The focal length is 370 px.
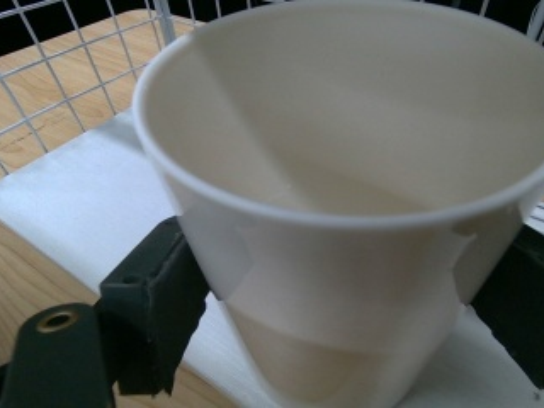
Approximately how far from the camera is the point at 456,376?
122mm

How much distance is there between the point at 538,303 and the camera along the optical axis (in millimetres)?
67

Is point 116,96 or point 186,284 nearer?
point 186,284

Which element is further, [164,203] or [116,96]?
[116,96]

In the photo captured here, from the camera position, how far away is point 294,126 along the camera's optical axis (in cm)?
9.4

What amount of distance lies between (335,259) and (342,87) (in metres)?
0.06

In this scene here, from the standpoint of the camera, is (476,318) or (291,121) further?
(476,318)

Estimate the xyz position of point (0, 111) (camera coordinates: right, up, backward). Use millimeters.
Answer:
(-212, 73, -307)

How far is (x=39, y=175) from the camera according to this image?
220 millimetres

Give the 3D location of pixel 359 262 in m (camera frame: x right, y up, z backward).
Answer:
(0.010, -0.007, -0.042)

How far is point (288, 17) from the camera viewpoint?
7.7cm

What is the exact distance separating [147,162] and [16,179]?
72 millimetres

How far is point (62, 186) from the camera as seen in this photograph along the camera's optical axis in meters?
0.21

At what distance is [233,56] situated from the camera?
0.08 meters

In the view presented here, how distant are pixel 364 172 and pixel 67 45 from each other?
40.8 cm

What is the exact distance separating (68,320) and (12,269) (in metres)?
0.16

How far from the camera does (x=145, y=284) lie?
6.8 centimetres

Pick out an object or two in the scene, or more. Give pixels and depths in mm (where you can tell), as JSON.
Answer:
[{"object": "white paper cup", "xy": [349, 211]}, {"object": "white sheet", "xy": [68, 204], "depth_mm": 201}]
